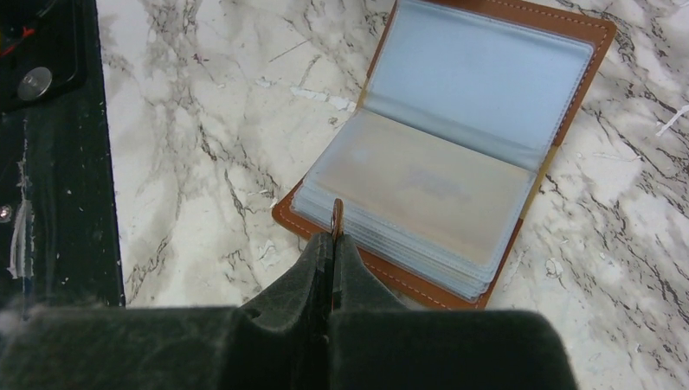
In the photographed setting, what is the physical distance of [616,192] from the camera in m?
0.171

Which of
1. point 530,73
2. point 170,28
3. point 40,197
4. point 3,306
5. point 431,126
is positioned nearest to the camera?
point 530,73

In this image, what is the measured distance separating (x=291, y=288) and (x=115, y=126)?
0.233m

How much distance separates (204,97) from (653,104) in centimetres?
25.4

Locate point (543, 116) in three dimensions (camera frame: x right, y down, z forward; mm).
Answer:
(90, -36, 167)

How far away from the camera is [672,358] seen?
14.6 centimetres

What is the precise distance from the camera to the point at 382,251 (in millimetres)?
162

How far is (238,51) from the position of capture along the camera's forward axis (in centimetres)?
25.6

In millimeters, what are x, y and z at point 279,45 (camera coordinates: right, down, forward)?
(-43, -99, 249)

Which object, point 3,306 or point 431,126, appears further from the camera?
point 3,306

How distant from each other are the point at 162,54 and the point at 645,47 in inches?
11.87

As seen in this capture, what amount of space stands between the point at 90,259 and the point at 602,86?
0.998ft

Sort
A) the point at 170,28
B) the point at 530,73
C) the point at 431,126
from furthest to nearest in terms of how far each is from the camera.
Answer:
the point at 170,28
the point at 431,126
the point at 530,73

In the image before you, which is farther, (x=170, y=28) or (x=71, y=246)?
(x=170, y=28)

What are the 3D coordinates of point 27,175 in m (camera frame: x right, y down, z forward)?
(-0.220, -0.014, 0.260)

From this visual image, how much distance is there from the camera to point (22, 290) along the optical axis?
228 millimetres

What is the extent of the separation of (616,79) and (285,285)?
0.199m

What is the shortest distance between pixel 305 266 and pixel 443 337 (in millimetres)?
77

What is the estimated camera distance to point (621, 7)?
0.201 meters

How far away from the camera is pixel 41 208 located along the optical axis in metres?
0.248

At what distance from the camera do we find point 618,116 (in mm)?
182

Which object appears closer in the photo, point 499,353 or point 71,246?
point 499,353

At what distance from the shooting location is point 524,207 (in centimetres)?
17.2
